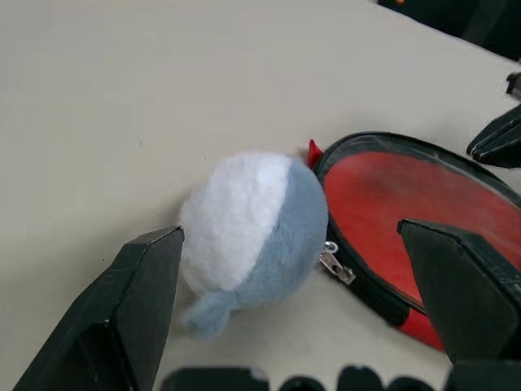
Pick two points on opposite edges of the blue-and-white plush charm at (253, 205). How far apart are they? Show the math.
Real span ≈ 6.2 cm
Edge pixels: (253, 151), (253, 305)
Apparent span = 305 − 151 = 154 px
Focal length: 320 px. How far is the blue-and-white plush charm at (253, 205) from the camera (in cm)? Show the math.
Depth = focal length × real span ÷ apparent span = 320 × 6.2 ÷ 154 = 12.9 cm
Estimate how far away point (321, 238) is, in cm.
14.0
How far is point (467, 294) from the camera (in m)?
0.071
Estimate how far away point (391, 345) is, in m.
0.161
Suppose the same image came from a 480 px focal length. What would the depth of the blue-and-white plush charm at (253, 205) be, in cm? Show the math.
Depth = focal length × real span ÷ apparent span = 480 × 6.2 ÷ 154 = 19.3 cm
